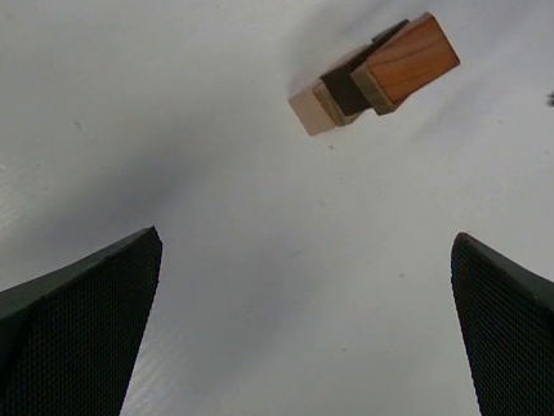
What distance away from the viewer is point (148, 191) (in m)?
0.30

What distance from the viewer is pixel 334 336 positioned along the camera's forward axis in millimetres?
352

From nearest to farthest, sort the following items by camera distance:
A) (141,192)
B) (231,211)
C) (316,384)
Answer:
(141,192)
(231,211)
(316,384)

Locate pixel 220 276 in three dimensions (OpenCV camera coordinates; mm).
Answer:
(-34, 42, 319)

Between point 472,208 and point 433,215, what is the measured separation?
1.75 inches

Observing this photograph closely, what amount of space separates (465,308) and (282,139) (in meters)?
0.23

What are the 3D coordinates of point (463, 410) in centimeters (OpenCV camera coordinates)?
(15.1, 16.4, 40.3)

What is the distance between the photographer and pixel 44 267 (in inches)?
10.92

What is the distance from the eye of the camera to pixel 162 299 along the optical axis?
0.30 m

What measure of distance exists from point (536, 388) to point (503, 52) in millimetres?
432

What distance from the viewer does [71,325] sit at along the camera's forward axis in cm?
10.2

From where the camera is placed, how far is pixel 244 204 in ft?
1.07

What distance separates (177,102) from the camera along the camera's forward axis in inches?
12.23

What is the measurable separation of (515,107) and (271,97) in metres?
0.25

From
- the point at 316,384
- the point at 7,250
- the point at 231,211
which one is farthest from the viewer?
the point at 316,384

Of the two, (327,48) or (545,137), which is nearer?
(327,48)

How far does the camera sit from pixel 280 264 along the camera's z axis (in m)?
0.34

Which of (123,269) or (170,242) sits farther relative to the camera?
(170,242)

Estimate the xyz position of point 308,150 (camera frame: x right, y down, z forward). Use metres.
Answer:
(0.022, -0.040, 0.349)

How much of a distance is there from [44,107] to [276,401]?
0.735 ft

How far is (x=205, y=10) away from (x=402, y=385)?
30.0 cm

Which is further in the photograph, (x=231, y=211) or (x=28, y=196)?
(x=231, y=211)

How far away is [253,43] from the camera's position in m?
0.33
